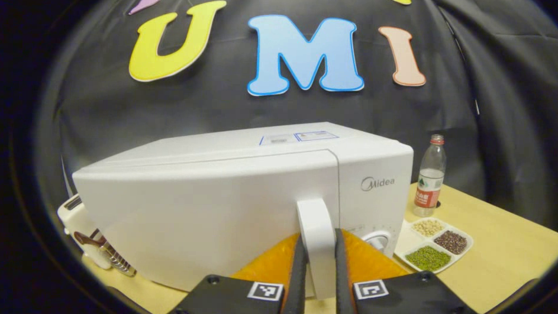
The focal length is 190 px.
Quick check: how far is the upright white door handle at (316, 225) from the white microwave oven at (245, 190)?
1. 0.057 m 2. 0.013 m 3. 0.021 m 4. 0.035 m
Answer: 1. 0.057 m
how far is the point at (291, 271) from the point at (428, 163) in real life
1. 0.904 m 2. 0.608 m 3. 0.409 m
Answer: 3. 0.409 m
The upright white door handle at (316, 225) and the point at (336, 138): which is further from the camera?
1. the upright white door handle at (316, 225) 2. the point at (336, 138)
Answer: 2. the point at (336, 138)
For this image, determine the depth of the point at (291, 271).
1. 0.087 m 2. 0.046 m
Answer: 1. 0.087 m
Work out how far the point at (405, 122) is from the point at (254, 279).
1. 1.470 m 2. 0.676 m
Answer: 2. 0.676 m
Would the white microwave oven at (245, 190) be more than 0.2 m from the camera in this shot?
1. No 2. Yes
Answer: 1. No
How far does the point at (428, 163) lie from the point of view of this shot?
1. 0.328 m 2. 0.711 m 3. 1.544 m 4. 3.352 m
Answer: 1. 0.328 m
